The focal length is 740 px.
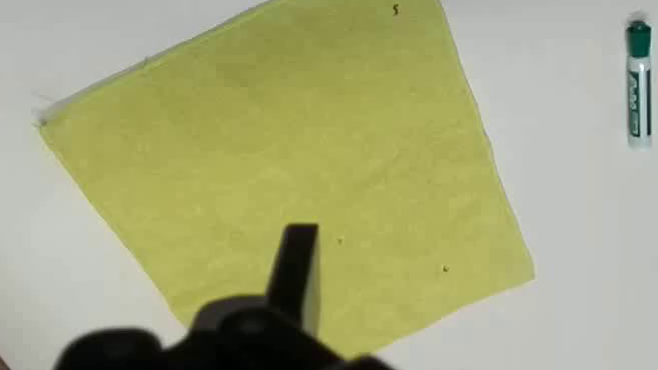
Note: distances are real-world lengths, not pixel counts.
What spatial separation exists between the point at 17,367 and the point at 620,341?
61.3 centimetres

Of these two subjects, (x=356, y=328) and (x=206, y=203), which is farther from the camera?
(x=356, y=328)

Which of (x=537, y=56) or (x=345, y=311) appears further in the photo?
(x=345, y=311)

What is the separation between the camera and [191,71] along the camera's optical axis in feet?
1.853

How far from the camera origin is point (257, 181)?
0.626 metres

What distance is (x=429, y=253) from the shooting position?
0.690 metres

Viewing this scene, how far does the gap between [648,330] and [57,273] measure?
1.985 ft

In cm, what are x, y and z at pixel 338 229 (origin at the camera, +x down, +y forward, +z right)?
(3.9, 66.3, 0.9)

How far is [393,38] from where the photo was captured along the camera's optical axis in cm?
56.7

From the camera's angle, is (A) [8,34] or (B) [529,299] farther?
(B) [529,299]

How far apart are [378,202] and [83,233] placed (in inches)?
9.85

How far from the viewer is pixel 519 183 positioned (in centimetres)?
66.0

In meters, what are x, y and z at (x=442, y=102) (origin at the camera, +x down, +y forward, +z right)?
(-0.068, 0.603, 0.094)

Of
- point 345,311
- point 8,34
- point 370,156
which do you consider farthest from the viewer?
point 345,311

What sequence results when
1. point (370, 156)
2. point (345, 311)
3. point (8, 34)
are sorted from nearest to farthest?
point (8, 34)
point (370, 156)
point (345, 311)

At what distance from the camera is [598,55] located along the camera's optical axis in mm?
595

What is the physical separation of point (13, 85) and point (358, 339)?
1.289 ft

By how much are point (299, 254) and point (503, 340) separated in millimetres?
676

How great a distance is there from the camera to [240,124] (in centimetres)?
59.5

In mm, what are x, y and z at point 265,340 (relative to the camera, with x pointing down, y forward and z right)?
(23, 113, -9)

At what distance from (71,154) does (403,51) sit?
0.896ft

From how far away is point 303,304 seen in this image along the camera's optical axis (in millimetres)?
129

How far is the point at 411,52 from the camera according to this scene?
57.6cm
